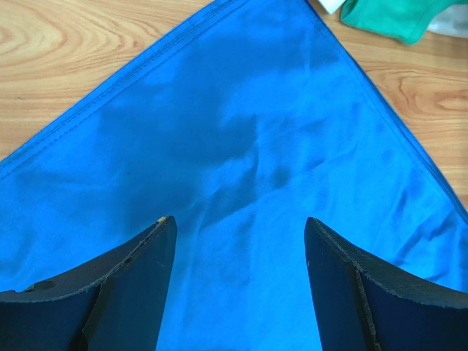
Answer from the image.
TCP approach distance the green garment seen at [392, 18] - 19.9 cm
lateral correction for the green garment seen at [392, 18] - Right
